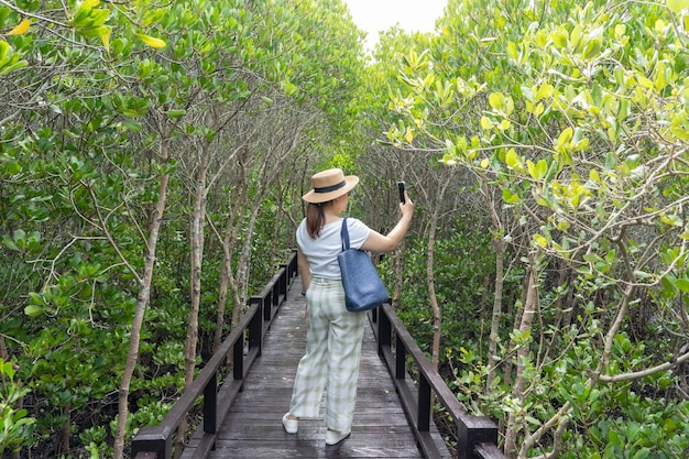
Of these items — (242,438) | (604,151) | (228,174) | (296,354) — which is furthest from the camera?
(228,174)

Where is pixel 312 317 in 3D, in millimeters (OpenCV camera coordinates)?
(-234, 634, 3721)

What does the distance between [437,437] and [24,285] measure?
11.9 ft

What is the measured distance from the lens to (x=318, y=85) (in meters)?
8.53

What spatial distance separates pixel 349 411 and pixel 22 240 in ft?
8.63

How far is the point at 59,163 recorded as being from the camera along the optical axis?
382cm

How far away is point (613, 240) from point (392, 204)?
1240cm

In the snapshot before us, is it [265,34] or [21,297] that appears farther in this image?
[265,34]

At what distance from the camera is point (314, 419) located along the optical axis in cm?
453

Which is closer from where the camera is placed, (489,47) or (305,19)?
(489,47)

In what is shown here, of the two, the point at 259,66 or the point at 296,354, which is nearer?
the point at 259,66

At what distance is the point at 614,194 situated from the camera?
2.45 metres

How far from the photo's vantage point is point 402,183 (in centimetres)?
347

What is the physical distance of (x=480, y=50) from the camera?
19.3 ft

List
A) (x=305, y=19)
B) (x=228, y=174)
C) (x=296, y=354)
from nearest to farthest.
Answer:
(x=296, y=354)
(x=305, y=19)
(x=228, y=174)

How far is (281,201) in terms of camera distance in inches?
538

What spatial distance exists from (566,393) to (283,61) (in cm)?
444

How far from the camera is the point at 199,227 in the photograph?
6.98 meters

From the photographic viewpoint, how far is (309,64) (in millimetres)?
7074

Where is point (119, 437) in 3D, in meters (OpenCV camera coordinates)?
(-2.19, 2.02, 5.02)

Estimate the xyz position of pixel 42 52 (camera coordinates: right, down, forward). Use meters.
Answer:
(-1.95, -1.14, 3.34)

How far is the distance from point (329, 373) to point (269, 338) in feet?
14.8

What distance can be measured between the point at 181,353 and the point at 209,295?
293 centimetres
